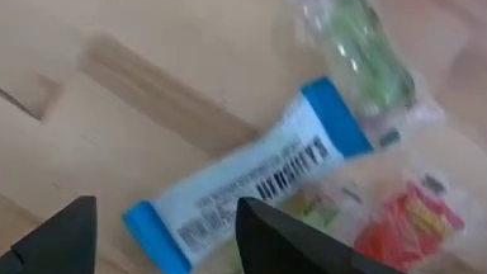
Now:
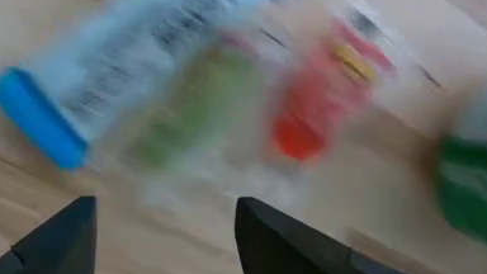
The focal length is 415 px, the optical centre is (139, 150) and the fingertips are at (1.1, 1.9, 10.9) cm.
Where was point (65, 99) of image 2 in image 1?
[179, 228]
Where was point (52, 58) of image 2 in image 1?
[173, 197]
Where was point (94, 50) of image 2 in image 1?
[206, 194]
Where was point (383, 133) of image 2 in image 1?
out of view
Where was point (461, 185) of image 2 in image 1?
out of view
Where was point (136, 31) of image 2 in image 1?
[241, 182]
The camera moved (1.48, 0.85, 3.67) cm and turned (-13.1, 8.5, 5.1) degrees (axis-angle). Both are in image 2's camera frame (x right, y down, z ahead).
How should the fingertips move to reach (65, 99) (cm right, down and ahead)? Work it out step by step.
In image 1: (179, 228)
Lens distortion: small
Without the rotation = (179, 228) rotated by (13.1, -8.5, -5.1) degrees = (119, 131)
Shift in x = 119 - 65 = 54 px
Pixels from centre = 119 - 139 = -20 px
Depth = (focal length · move right - pixels from centre · move ahead) / shift = (415 · 1.48 - (-20) · 3.67) / 54 = (614.2 - (-73.4)) / 54 = 687.6 / 54 = 12.7 cm
Right of the camera = (x - centre x) · depth / focal length = (65 - 139) · 12.7 / 415 = -2.3 cm
Down from the camera = (y - centre y) · depth / focal length = (99 - 150) · 12.7 / 415 = -1.6 cm
From the fingertips = (right, down, depth) - fingertips = (-2.3, -1.6, 12.7) - (1.1, 1.9, 10.9) = (-3.4, -3.5, 1.8) cm
Is that point where the fingertips would close? no
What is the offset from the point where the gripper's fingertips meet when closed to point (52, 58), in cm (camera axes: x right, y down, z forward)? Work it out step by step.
In image 1: (173, 197)
Lens distortion: small
Without the rotation = (173, 197) rotated by (13.1, -8.5, -5.1) degrees = (111, 101)
Shift in x = 111 - 52 = 59 px
Pixels from centre = 111 - 139 = -28 px
Depth = (focal length · move right - pixels from centre · move ahead) / shift = (415 · 1.48 - (-28) · 3.67) / 59 = (614.2 - (-102.76)) / 59 = 716.96 / 59 = 12.2 cm
Right of the camera = (x - centre x) · depth / focal length = (52 - 139) · 12.2 / 415 = -2.6 cm
Down from the camera = (y - centre y) · depth / focal length = (58 - 150) · 12.2 / 415 = -2.7 cm
From the fingertips = (right, down, depth) - fingertips = (-2.6, -2.7, 12.2) - (1.1, 1.9, 10.9) = (-3.7, -4.6, 1.3) cm
Is that point where the fingertips would close? no
